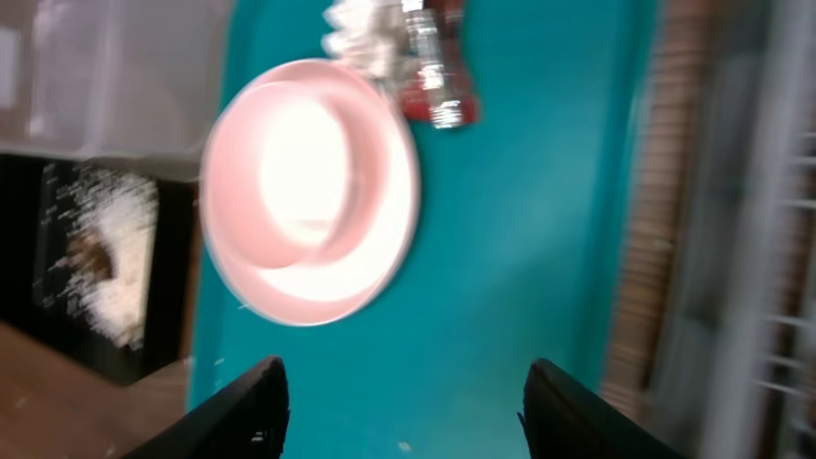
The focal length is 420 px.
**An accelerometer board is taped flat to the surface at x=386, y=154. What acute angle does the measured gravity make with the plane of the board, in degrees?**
About 82°

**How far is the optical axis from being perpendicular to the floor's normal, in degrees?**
About 65°

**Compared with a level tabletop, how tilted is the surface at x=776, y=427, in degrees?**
About 27°

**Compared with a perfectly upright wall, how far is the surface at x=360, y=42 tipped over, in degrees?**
About 51°

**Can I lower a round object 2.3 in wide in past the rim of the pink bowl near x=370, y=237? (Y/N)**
Y

